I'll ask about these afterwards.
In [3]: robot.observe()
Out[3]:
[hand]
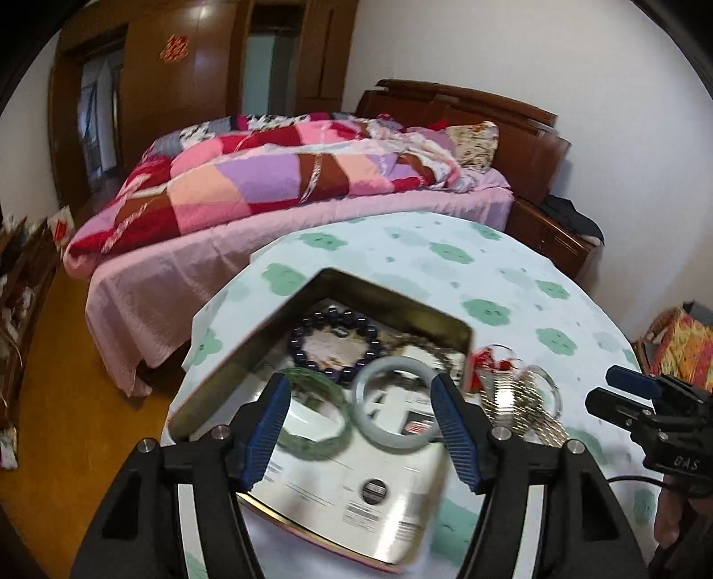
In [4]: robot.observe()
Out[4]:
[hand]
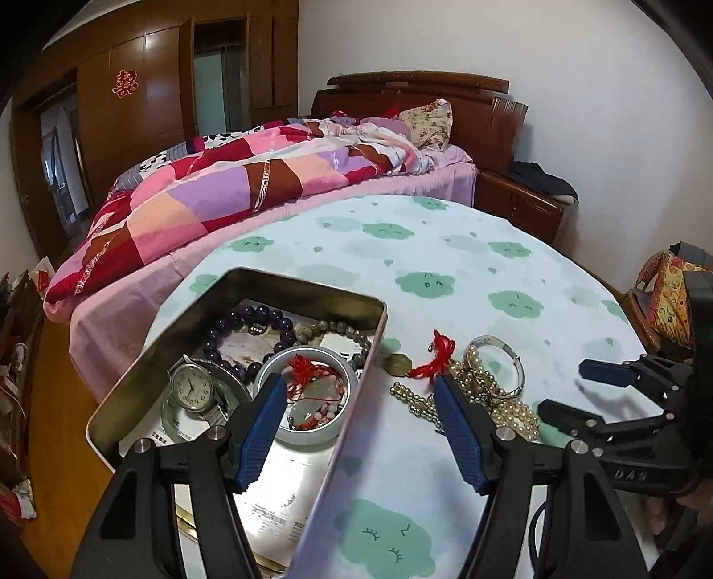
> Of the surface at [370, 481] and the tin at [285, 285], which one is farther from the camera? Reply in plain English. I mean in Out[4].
Given the tin at [285, 285] and the surface at [370, 481], the farther one from the lens is the tin at [285, 285].
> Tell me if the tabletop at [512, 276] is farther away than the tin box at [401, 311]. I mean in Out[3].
Yes.
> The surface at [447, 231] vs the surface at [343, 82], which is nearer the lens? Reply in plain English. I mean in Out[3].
Between the surface at [447, 231] and the surface at [343, 82], the one that comes first in depth is the surface at [447, 231].
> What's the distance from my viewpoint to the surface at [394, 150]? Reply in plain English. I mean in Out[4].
The surface at [394, 150] lies at roughly 109.1 cm from the camera.
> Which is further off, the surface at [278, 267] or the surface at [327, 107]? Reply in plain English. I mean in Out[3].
In terms of distance to the camera, between the surface at [278, 267] and the surface at [327, 107] the larger belongs to the surface at [327, 107].
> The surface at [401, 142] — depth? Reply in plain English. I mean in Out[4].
The camera sees the surface at [401, 142] at a depth of 112.4 cm.
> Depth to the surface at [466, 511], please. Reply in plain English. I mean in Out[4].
The z-distance from the camera to the surface at [466, 511] is 12.8 cm.
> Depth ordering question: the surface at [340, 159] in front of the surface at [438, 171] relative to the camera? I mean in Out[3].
Yes.
